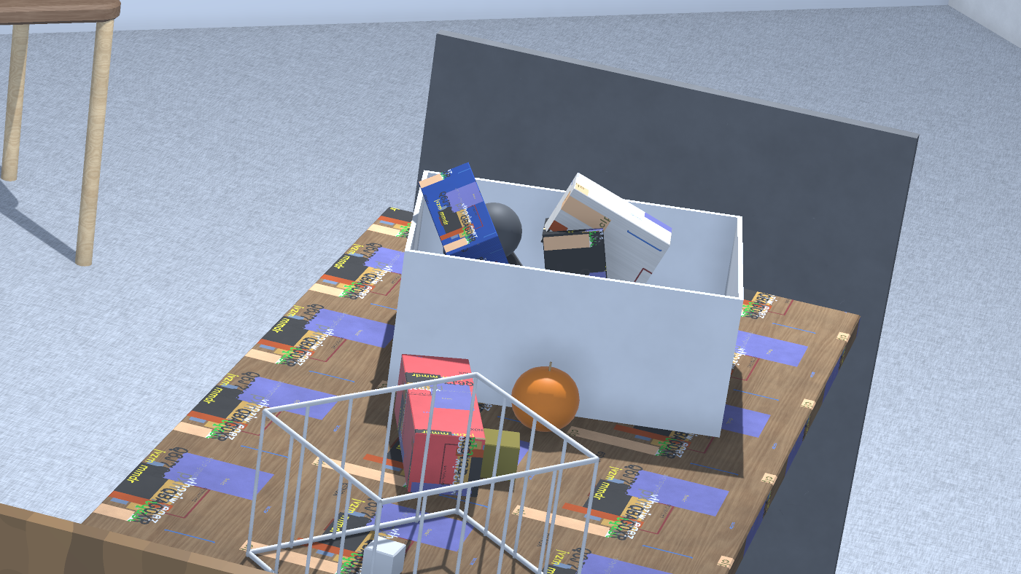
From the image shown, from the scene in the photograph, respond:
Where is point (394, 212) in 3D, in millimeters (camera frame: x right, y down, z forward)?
(-148, -96, 4271)

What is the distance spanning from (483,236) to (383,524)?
42.3 centimetres

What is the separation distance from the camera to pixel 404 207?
598.2 centimetres

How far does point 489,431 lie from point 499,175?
0.863 metres

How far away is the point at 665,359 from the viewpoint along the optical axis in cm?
373.4

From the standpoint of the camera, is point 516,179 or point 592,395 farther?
point 516,179

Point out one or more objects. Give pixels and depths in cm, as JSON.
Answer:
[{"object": "box", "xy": [462, 215], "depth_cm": 374.9}]

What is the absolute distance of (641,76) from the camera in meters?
4.315

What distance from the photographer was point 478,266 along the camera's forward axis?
3705 millimetres

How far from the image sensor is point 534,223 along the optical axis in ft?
12.974

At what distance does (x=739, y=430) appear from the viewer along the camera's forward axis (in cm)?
379.2

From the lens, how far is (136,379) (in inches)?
203.10

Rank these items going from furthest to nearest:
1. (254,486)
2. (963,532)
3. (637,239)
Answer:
(963,532)
(637,239)
(254,486)

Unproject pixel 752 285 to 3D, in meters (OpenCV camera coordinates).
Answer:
(0.317, -0.001, 4.365)

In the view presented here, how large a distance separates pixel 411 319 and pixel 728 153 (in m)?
0.729

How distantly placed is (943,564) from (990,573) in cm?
7.0

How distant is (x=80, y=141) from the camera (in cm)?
606.9
